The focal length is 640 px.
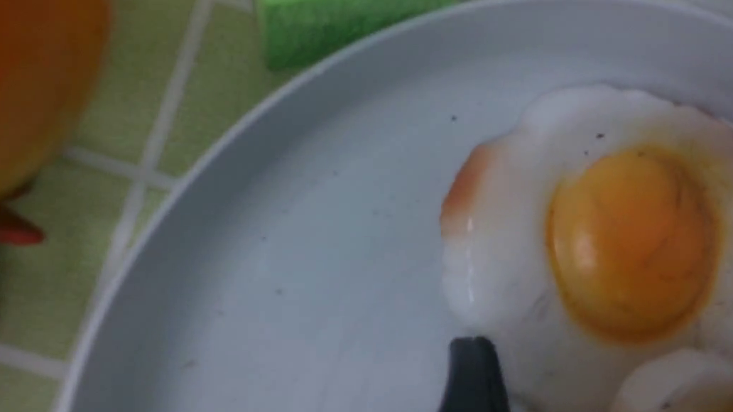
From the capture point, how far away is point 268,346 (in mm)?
119

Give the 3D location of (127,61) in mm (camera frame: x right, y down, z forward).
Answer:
(-45, -27, 124)

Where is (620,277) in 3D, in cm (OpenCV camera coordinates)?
(4.9, 1.4, 12.3)

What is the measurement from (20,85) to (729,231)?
0.414ft

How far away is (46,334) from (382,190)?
6.7 cm

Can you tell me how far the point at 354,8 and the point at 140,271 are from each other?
0.054 m

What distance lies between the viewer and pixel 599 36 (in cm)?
12.3

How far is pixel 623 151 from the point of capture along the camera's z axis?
0.127 metres

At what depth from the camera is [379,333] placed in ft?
0.401

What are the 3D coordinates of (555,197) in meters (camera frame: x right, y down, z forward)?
(0.037, -0.002, 0.125)

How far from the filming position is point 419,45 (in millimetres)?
115

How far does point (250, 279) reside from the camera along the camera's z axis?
0.388 feet

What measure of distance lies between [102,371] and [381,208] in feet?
0.183

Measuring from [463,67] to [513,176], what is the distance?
0.023m

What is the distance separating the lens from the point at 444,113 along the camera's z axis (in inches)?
4.92

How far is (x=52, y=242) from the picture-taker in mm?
119

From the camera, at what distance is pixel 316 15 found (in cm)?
10.5

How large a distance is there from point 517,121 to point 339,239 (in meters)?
0.042
